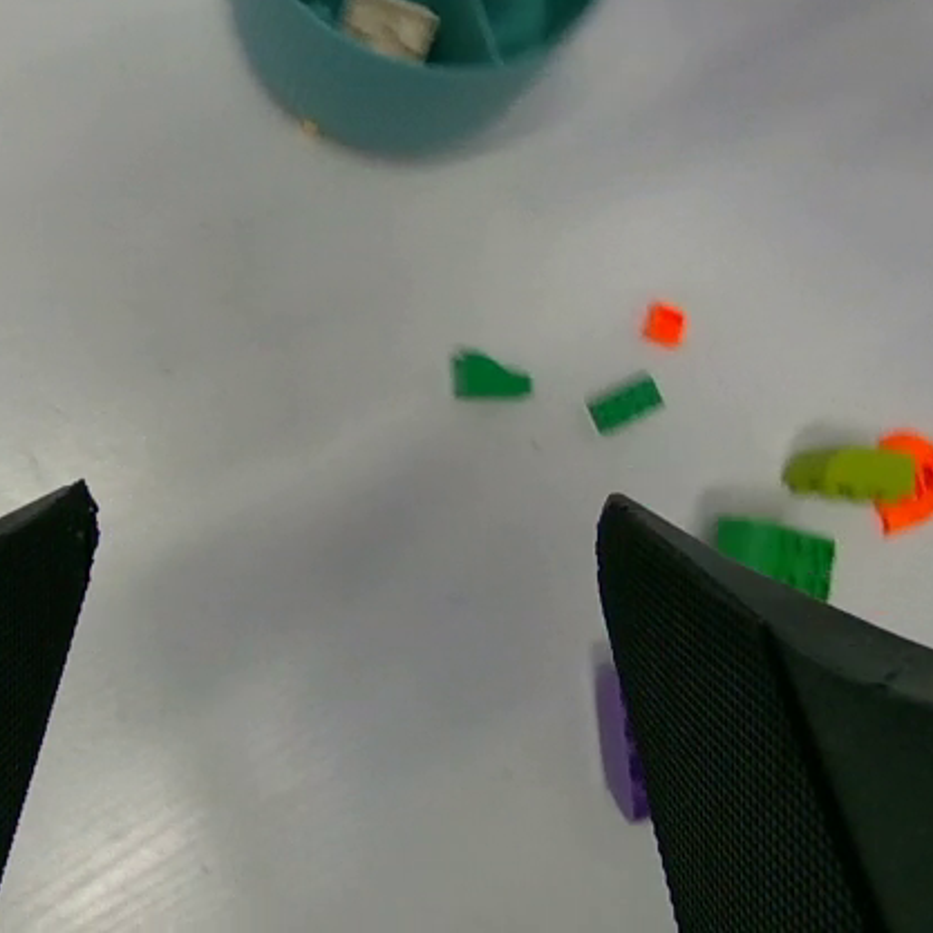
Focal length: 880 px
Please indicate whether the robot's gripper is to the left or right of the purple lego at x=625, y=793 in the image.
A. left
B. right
A
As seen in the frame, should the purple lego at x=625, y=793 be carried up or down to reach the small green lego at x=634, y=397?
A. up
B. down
A
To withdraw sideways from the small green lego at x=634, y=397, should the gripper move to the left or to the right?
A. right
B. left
B
